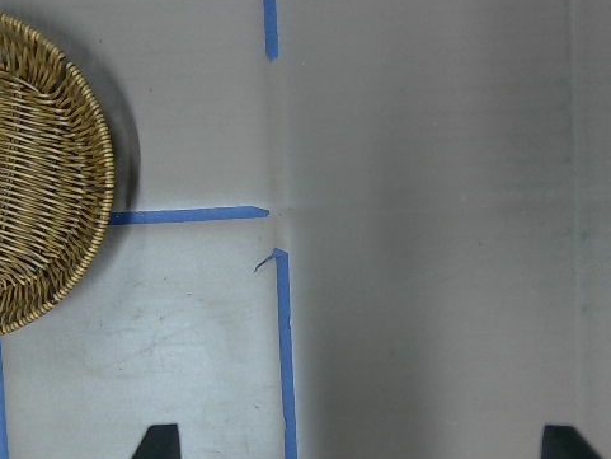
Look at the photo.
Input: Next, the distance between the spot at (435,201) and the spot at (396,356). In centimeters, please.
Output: 12.9 cm
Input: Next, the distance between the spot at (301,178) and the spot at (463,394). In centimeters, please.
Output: 21.9 cm
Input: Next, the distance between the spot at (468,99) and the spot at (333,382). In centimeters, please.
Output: 25.2 cm
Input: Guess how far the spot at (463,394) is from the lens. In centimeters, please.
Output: 47.6 cm from the camera.
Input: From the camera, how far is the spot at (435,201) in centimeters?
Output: Somewhere near 47.5 cm.
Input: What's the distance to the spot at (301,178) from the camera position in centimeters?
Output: 47.4 cm.
